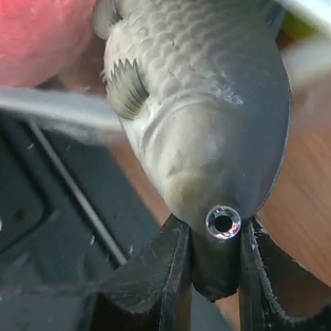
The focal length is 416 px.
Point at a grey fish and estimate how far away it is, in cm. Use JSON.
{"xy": [190, 86], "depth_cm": 12.4}
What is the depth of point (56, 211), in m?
0.247
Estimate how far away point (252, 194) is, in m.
0.122
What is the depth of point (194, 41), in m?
0.129
